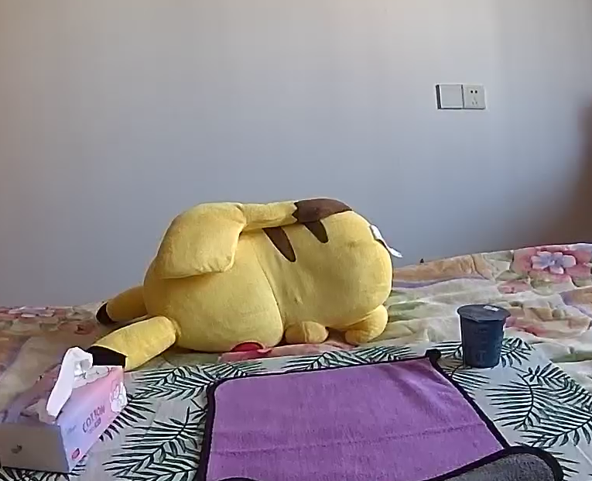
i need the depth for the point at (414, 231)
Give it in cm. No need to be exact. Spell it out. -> One hundred ninety-one centimetres.
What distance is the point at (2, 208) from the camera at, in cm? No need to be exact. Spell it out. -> One hundred eighty centimetres.
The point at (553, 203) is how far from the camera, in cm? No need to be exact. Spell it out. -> One hundred ninety-two centimetres.
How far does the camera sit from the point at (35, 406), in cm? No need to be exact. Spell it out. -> Fifty centimetres.
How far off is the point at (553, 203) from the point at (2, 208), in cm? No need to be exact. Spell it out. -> One hundred ninety-one centimetres.
